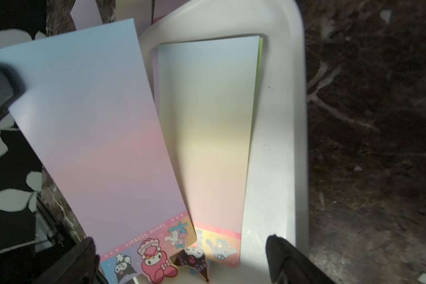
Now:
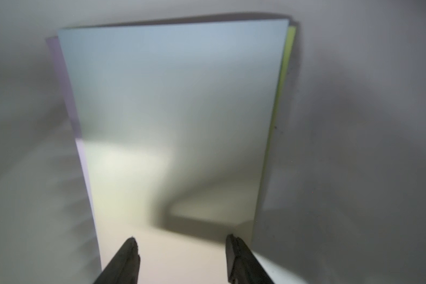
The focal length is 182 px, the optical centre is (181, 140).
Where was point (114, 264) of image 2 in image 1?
on the gripper
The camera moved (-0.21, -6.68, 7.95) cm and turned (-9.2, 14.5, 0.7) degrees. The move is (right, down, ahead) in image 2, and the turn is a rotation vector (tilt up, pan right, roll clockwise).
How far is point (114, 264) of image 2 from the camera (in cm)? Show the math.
In image 1: it moves with the camera, so can't triangulate
Estimated depth ≈ 7.2 cm
